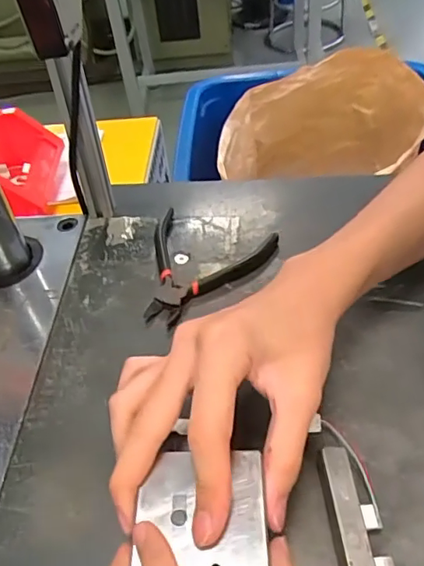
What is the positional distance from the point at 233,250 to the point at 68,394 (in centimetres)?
17.3

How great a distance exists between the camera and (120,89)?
2.506 m

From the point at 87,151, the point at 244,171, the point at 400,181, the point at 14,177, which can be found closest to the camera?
the point at 400,181

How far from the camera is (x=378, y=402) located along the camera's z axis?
1.107 feet

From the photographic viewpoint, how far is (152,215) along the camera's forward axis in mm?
475

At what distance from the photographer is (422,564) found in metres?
0.276

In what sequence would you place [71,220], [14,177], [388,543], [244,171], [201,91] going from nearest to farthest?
[388,543] < [71,220] < [14,177] < [244,171] < [201,91]

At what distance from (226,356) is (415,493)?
13.8 centimetres

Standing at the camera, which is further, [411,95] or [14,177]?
[411,95]

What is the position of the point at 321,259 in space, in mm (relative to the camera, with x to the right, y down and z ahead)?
(66, -14, 324)

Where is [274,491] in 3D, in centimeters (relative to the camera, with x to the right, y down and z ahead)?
(2.9, 9.9, 25.7)

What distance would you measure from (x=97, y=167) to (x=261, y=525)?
315mm

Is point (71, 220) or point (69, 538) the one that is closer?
point (69, 538)

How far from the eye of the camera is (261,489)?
0.256 m

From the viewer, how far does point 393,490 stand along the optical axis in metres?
0.299

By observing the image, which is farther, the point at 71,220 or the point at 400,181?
the point at 71,220

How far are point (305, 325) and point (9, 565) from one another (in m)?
0.203

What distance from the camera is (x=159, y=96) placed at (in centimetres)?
257.5

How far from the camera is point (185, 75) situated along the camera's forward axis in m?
2.417

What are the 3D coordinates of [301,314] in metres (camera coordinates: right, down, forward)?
(0.049, 0.017, 0.295)

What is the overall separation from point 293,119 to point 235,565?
0.876m

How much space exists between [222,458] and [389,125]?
32.79 inches

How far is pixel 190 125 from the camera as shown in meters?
1.061
